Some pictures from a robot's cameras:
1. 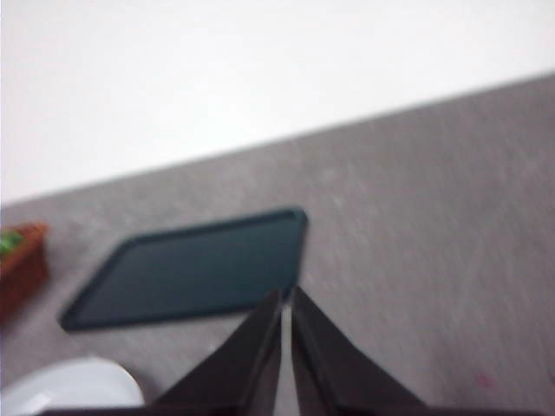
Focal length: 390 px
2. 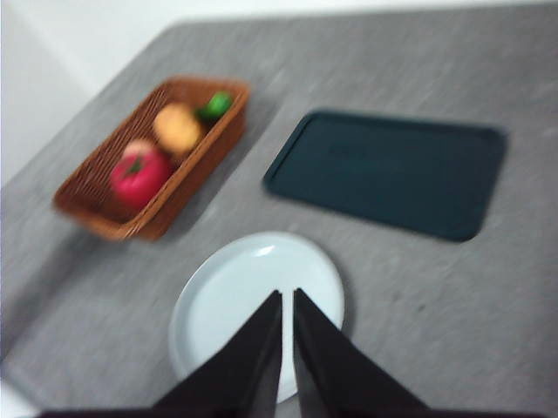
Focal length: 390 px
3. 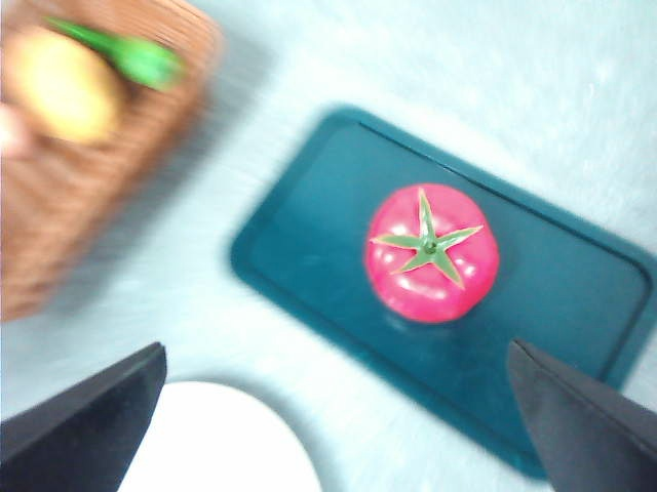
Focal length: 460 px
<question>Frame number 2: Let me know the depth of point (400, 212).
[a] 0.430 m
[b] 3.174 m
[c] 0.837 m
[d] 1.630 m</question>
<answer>[a] 0.430 m</answer>
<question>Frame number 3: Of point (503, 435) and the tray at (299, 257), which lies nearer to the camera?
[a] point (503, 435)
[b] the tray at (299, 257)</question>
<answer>[a] point (503, 435)</answer>
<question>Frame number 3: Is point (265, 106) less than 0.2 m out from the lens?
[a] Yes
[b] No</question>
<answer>[b] No</answer>
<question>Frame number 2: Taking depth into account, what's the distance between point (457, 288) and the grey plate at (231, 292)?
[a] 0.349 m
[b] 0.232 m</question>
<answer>[b] 0.232 m</answer>
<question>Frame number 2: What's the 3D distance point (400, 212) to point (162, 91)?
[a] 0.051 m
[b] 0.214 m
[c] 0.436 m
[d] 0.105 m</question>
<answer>[c] 0.436 m</answer>
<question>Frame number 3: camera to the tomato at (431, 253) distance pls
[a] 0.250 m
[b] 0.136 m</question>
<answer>[a] 0.250 m</answer>
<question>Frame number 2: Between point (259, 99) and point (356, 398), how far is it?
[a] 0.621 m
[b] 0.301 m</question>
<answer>[a] 0.621 m</answer>
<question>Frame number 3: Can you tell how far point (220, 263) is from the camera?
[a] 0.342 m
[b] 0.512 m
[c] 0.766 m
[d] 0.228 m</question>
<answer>[a] 0.342 m</answer>
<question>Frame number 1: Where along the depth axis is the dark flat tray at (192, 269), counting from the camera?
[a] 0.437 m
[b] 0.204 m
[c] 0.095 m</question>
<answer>[a] 0.437 m</answer>
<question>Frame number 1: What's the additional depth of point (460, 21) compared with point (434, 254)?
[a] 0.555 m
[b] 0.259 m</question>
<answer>[b] 0.259 m</answer>
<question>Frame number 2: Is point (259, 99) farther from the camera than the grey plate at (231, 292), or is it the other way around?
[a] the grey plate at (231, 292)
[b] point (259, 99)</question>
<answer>[b] point (259, 99)</answer>
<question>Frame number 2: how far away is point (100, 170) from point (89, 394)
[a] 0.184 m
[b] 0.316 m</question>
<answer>[b] 0.316 m</answer>
